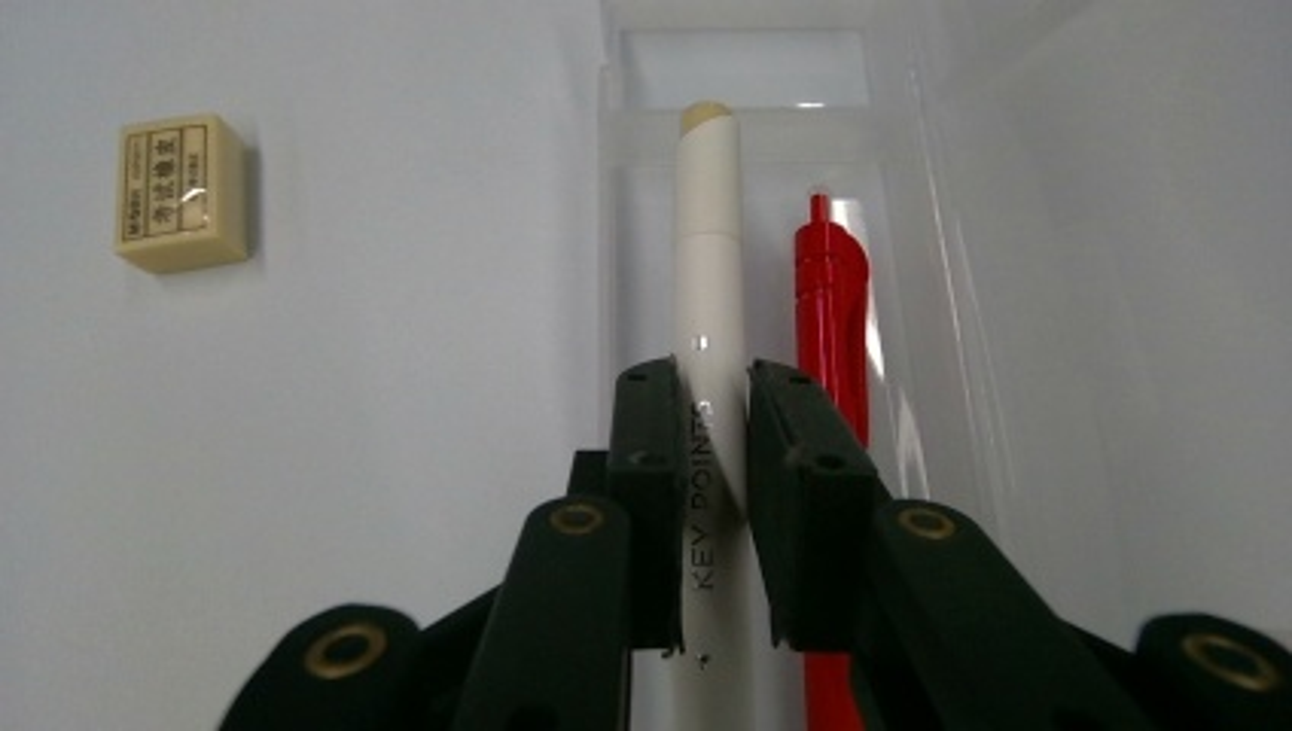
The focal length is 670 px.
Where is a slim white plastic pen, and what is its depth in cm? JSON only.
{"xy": [711, 668], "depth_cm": 8.4}
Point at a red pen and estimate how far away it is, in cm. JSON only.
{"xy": [833, 266], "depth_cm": 14.5}
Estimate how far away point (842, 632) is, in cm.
7.1
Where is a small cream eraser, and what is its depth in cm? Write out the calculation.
Location: (181, 190)
Edge pixels: (176, 120), (183, 269)
Size in pixels = sqrt((183 - 176)^2 + (269 - 120)^2) = 149 px
True size: about 3.4 cm
Distance = focal length * true size / size in pixels = 670 * 3.4 / 149 = 15.3 cm
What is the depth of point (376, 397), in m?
0.147
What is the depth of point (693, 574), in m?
0.087
